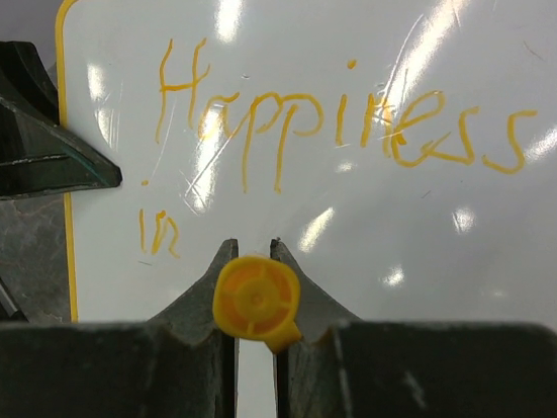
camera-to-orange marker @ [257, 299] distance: 7.9 centimeters
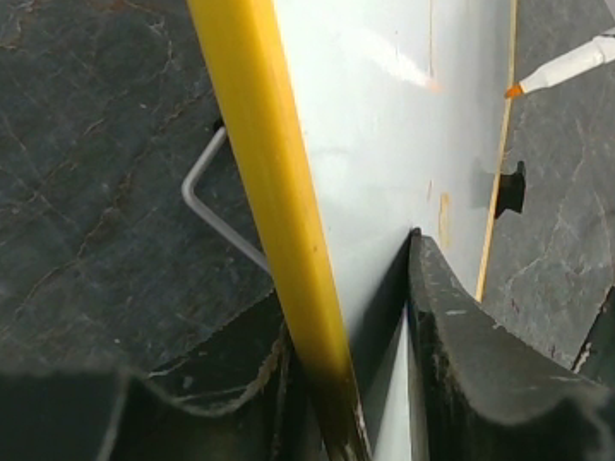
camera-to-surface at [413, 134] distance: 13.6 centimeters
